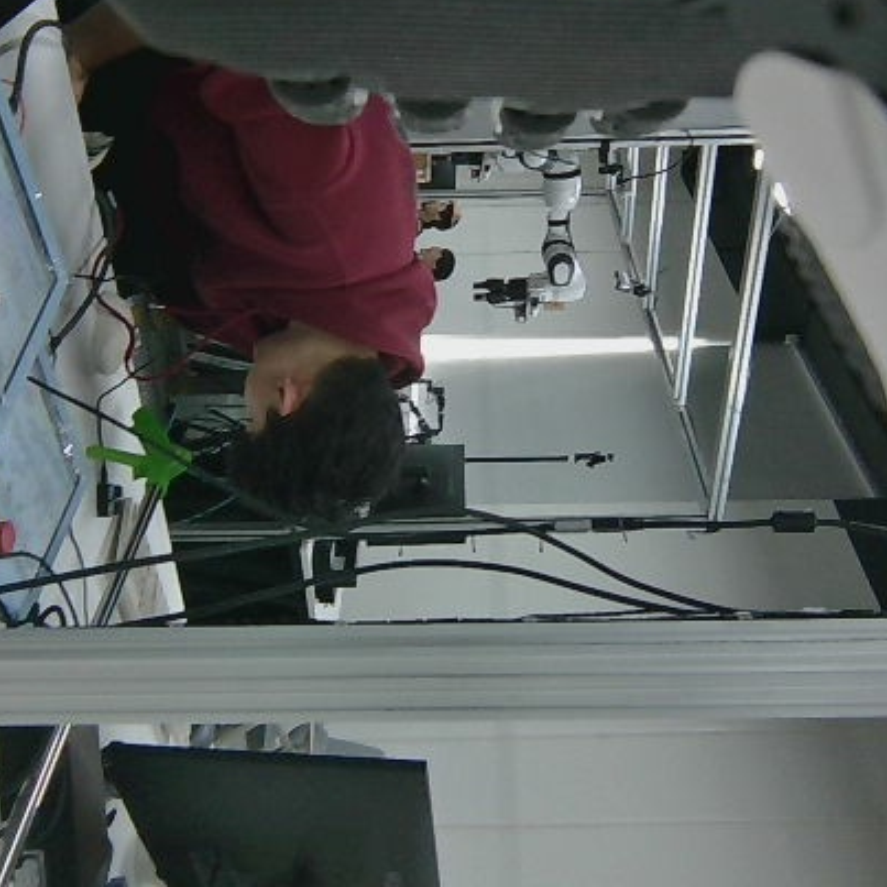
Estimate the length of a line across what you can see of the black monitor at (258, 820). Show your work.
Actual span ≈ 31.7 cm
Edge pixels: (129, 813), (432, 831)
Apparent span = √((432 - 129)² + (831 - 813)²) = 304 px
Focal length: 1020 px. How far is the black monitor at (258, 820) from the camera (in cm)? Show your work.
Distance from the camera = focal length × actual span / apparent span = 1020 × 31.7 / 304 = 106.4 cm
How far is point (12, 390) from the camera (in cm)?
79.7
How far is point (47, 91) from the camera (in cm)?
107.1
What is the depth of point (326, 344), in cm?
112.2
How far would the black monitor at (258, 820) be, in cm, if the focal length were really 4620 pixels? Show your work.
Distance from the camera = focal length × actual span / apparent span = 4620 × 31.7 / 304 = 481.8 cm
